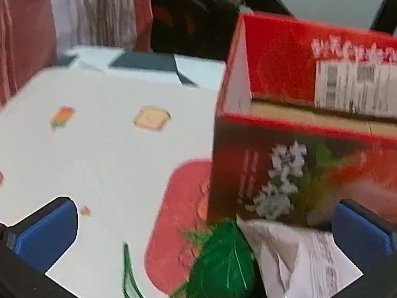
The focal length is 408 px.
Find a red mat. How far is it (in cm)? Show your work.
Position in the image: (177, 218)
Endpoints: (156, 215), (198, 230)
Size in the image = sqrt((198 - 156)^2 + (230 - 215)^2) = 45 px
Real size ≈ 4.3 cm
Depth = focal length * real size / size in the image = 408 * 4.3 / 45 = 39.0 cm
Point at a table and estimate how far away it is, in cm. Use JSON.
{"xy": [103, 151], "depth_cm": 45.6}
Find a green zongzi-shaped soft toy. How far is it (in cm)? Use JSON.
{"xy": [225, 269], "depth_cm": 28.5}
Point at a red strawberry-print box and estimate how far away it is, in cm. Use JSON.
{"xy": [369, 141], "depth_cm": 29.5}
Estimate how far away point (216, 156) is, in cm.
32.9
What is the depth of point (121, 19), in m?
0.832
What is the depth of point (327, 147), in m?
0.305
